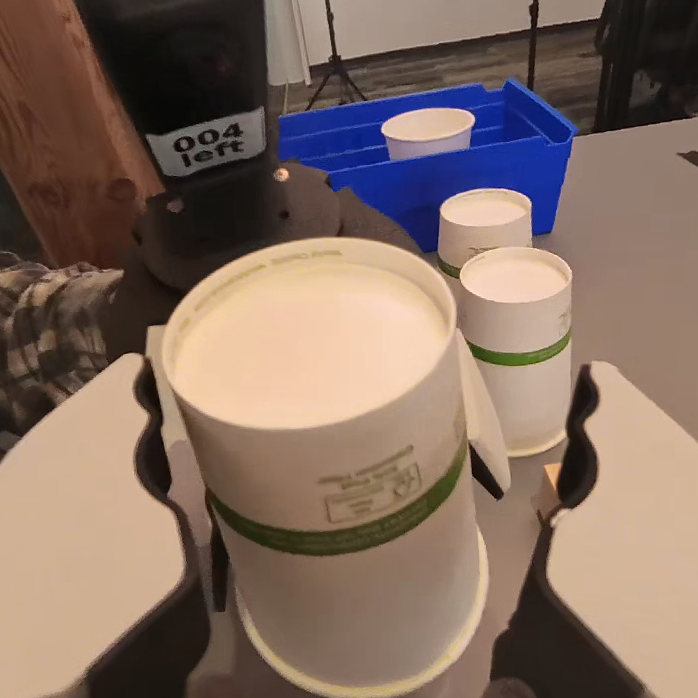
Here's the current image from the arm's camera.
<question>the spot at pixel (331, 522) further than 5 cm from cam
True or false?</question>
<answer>True.</answer>
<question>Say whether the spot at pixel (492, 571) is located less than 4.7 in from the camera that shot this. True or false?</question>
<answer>False.</answer>
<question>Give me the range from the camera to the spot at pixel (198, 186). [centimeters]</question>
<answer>21.7</answer>
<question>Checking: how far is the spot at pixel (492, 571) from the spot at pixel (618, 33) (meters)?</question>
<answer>1.339</answer>
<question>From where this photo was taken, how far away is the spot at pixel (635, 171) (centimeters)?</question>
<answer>67.6</answer>
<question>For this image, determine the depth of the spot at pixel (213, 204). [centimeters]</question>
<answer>21.3</answer>
